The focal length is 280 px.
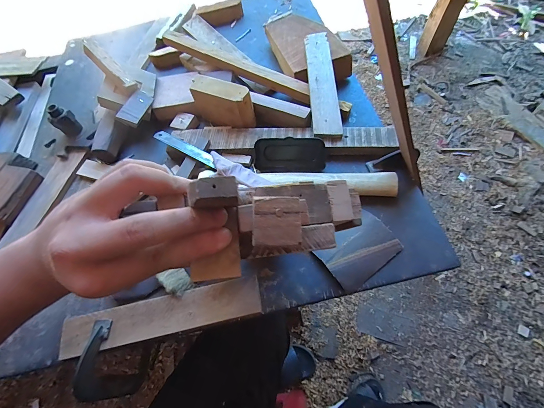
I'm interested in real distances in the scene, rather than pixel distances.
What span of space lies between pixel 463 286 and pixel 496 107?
101.2 cm

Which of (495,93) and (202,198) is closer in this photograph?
(202,198)

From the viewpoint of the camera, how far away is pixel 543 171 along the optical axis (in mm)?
1237

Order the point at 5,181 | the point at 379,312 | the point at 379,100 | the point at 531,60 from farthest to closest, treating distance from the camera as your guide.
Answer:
the point at 531,60 → the point at 379,100 → the point at 379,312 → the point at 5,181

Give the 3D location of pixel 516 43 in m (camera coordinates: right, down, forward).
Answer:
(1.515, -0.994, 1.722)

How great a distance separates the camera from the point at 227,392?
45.6 cm

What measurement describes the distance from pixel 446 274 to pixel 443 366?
0.319 meters

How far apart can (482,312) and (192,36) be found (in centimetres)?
127.3

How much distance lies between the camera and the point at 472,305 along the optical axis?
3.322 ft

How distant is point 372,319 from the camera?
1001 mm

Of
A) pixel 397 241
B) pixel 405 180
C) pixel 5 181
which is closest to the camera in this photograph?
pixel 397 241

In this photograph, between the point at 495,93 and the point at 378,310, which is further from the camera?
the point at 495,93

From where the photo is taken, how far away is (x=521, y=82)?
5.121 feet

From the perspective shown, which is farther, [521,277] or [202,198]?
[521,277]

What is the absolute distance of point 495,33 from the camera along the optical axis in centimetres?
178.1

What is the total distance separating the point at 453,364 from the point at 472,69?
1.583m

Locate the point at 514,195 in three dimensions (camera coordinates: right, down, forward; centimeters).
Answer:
(104.0, -3.7, 119.3)

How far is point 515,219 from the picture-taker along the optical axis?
1.163 meters

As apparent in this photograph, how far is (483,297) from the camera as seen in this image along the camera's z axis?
102.4 cm

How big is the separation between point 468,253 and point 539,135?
0.767 m

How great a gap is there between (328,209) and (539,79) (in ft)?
6.912

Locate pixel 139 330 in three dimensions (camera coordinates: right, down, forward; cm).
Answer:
(-16.5, 15.8, 34.7)

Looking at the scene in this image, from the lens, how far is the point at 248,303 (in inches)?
13.65
